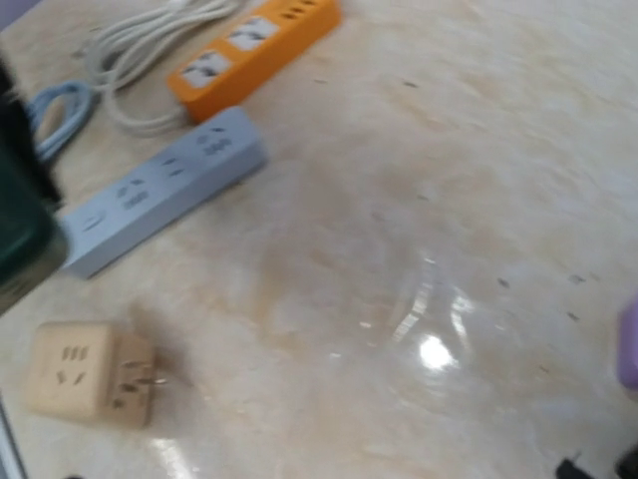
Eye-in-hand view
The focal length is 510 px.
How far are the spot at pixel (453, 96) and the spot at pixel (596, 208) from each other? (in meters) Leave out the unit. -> 0.132
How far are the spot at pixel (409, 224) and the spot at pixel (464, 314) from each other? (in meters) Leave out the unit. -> 0.069
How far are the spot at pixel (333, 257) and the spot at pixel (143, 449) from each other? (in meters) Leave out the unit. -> 0.171
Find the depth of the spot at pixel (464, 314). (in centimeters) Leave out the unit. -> 29.0
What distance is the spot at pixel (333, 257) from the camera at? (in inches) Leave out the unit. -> 12.8
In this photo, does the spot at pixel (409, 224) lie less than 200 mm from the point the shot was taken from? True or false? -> False.
